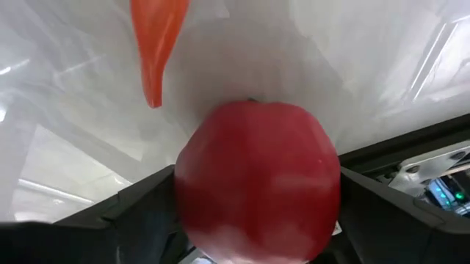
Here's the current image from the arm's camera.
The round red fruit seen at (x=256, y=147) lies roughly 0.03 m from the fingertips.
